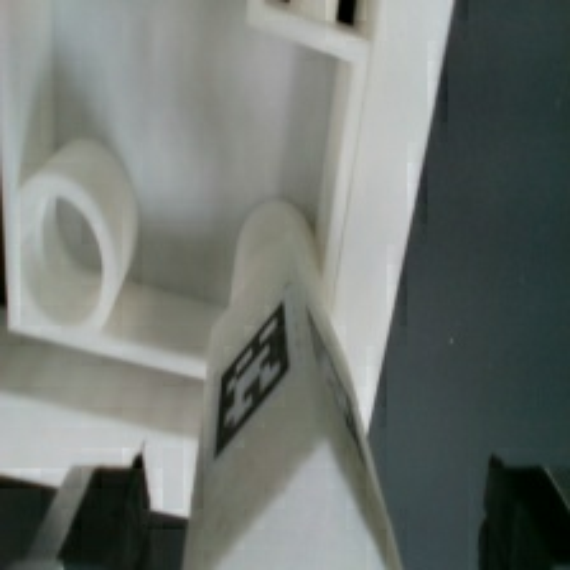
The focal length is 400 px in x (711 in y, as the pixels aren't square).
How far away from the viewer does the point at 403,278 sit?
0.168 m

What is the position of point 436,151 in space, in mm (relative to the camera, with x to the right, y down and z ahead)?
(57, -28, 156)

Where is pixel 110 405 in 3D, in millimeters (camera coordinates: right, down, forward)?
(-64, 25, 144)

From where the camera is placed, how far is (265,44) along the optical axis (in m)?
0.140

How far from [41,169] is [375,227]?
0.345ft

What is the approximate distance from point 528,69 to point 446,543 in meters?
0.132

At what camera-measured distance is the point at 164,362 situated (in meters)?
0.141

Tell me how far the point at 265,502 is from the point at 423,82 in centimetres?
8.5

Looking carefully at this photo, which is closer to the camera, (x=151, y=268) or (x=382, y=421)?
(x=151, y=268)

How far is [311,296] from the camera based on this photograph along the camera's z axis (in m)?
0.111

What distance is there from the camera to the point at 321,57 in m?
0.142

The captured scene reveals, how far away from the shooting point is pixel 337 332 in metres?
0.138

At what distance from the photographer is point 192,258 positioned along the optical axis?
15.7 cm

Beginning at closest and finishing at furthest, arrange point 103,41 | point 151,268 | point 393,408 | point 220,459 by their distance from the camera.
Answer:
point 220,459, point 103,41, point 151,268, point 393,408

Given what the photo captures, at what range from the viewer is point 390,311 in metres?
0.137

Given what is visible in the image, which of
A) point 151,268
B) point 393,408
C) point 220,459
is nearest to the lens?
point 220,459

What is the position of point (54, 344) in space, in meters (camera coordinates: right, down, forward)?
(-0.088, 0.014, 0.151)

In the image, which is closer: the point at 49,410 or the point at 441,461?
the point at 49,410

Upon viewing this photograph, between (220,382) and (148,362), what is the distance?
4.6 cm

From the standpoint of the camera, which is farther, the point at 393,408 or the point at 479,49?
the point at 393,408

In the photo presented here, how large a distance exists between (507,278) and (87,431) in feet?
0.556

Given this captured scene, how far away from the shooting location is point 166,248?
155mm

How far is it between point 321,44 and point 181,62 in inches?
2.06
